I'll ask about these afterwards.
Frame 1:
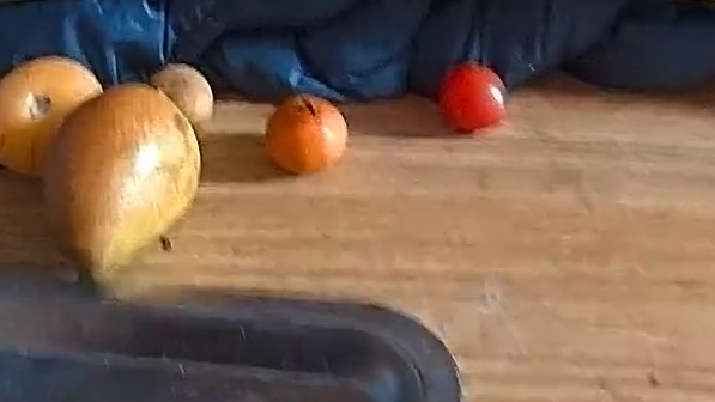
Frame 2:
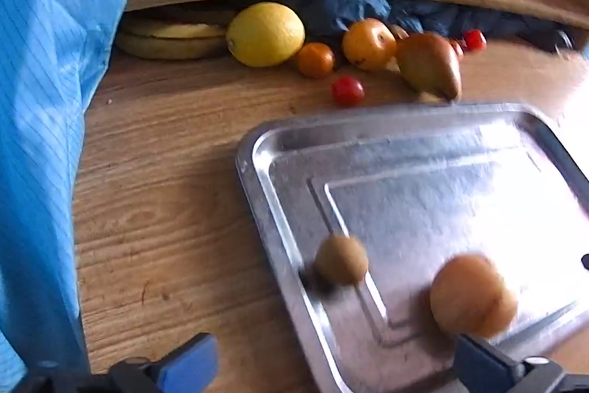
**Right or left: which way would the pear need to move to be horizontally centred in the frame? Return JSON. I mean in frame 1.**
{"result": "right"}

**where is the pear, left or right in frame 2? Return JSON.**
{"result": "right"}

